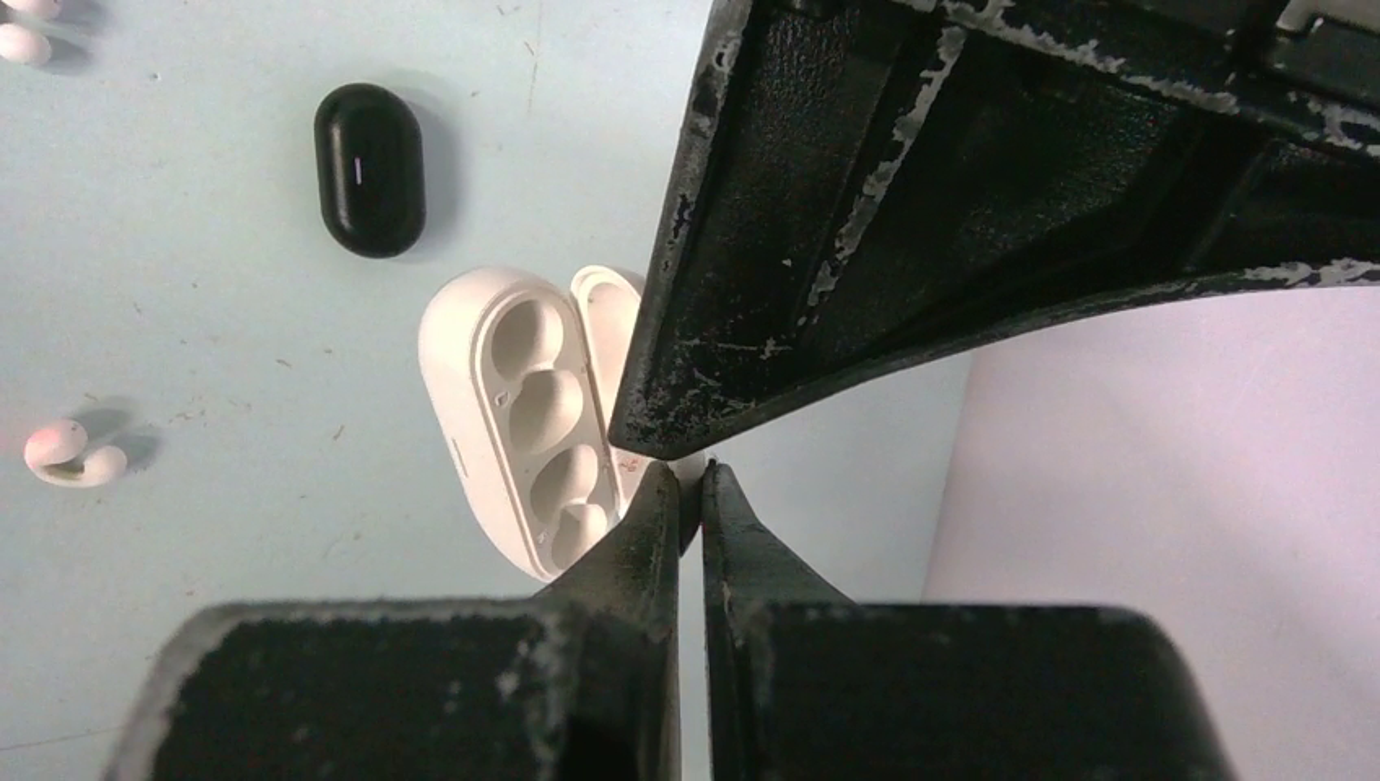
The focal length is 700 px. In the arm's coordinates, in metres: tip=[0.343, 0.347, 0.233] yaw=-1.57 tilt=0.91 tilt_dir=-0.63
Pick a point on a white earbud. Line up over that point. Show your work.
White earbud: at (54, 448)
Going straight down, the gripper lands at: (410, 356)
Gap right in the image: about -0.124 m
Gap up in the image: about -0.021 m
Image right, in the arm's axes = (cos(yaw), sin(yaw)) = (cos(-1.57), sin(-1.57)) = (0.001, -1.000)
Image up, in the arm's axes = (-sin(yaw), cos(yaw)) = (1.000, 0.001)
Move = gap right * image right + gap up * image up = -0.124 * (0.001, -1.000) + (-0.021) * (1.000, 0.001) = (-0.021, 0.124) m
Goal = tip + move = (0.343, 0.347) + (-0.021, 0.124) = (0.322, 0.471) m
Distance to move = sqrt((-0.021)^2 + 0.124^2) = 0.126 m
Lined up before moving (within 0.02 m)? 0.126 >= 0.02, so no
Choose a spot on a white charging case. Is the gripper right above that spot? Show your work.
White charging case: at (519, 340)
Going straight down, the gripper lands at: (410, 356)
Gap right in the image: about -0.039 m (measured parallel to the ground, though from here the point appears right of the landing spot)
Gap up in the image: about 0.032 m
Image right, in the arm's axes = (cos(yaw), sin(yaw)) = (cos(-1.57), sin(-1.57)) = (0.001, -1.000)
Image up, in the arm's axes = (-sin(yaw), cos(yaw)) = (1.000, 0.001)
Move = gap right * image right + gap up * image up = -0.039 * (0.001, -1.000) + 0.032 * (1.000, 0.001) = (0.032, 0.039) m
Goal = tip + move = (0.343, 0.347) + (0.032, 0.039) = (0.375, 0.386) m
Distance to move = sqrt(0.032^2 + 0.039^2) = 0.050 m
Lined up (within 0.02 m)? 0.050 >= 0.02, so no
